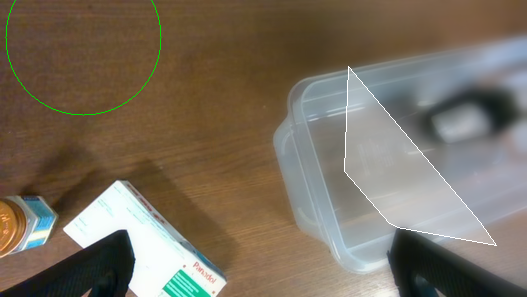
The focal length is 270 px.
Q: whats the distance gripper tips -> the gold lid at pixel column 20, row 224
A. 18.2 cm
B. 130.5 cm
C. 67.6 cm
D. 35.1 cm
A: A
